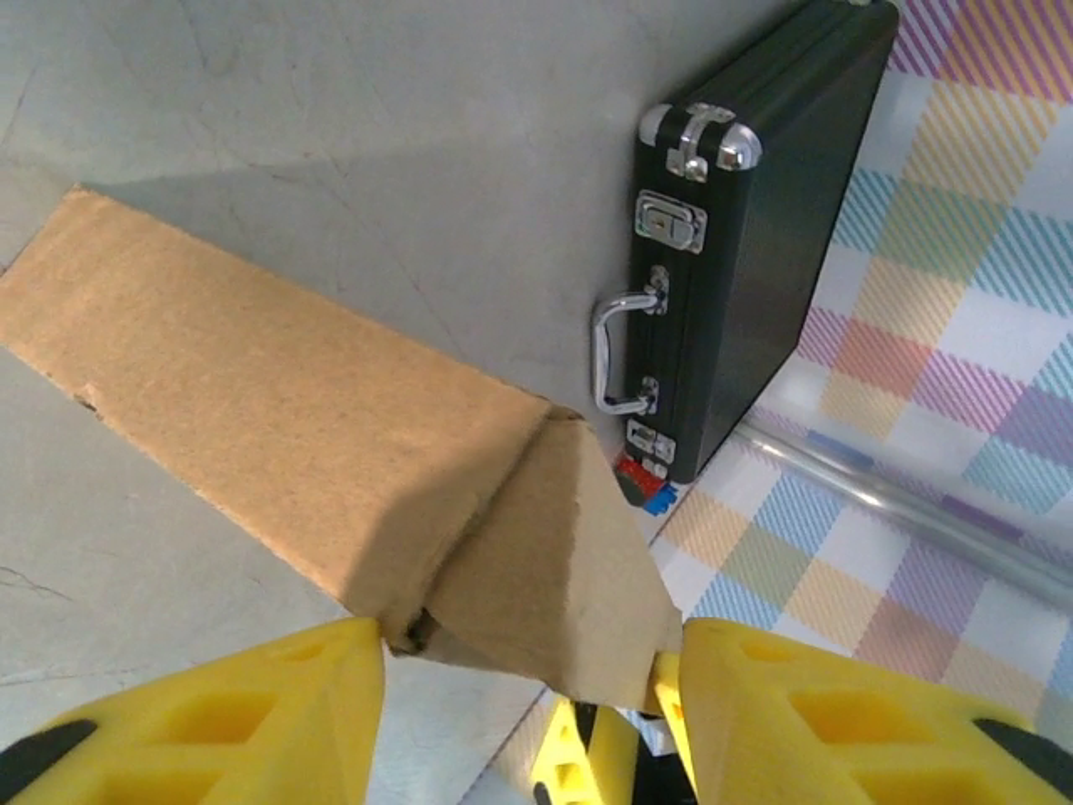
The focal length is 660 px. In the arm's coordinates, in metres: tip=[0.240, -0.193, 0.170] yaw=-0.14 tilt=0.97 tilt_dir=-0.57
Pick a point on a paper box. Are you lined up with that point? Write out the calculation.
Paper box: at (302, 420)
Spot straight below the gripper: (502, 632)
Offset right in the picture ≈ 0.006 m, ignoring height (the point only appears left of the landing spot because of the viewpoint)
Offset up in the picture ≈ 0.010 m
Picture right, in the arm's axes = (cos(yaw), sin(yaw)) = (cos(-0.14), sin(-0.14)) = (0.990, -0.140)
Picture up, in the arm's axes = (-sin(yaw), cos(yaw)) = (0.140, 0.990)
Move = offset right × picture right + offset up × picture up = 0.006 × (0.990, -0.140) + 0.010 × (0.140, 0.990) = (0.007, 0.009) m
Goal = tip + move = (0.240, -0.193) + (0.007, 0.009) = (0.247, -0.184) m
Length of the move = √(0.007² + 0.009²) = 0.011 m
Lined up (within 0.02 m)? 0.011 < 0.02, so yes
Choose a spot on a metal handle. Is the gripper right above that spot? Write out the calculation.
Metal handle: at (602, 353)
Spot straight below the gripper: (502, 632)
Offset right in the picture ≈ 0.246 m
Offset up in the picture ≈ -0.186 m, ignoring height (the point only appears above the landing spot because of the viewpoint)
Picture right, in the arm's axes = (cos(yaw), sin(yaw)) = (cos(-0.14), sin(-0.14)) = (0.990, -0.140)
Picture up, in the arm's axes = (-sin(yaw), cos(yaw)) = (0.140, 0.990)
Move = offset right × picture right + offset up × picture up = 0.246 × (0.990, -0.140) + (-0.186) × (0.140, 0.990) = (0.217, -0.219) m
Goal = tip + move = (0.240, -0.193) + (0.217, -0.219) = (0.457, -0.412) m
Length of the move = √(0.217² + (-0.219)²) = 0.308 m
Lined up (within 0.02 m)? 0.308 ≥ 0.02, so no
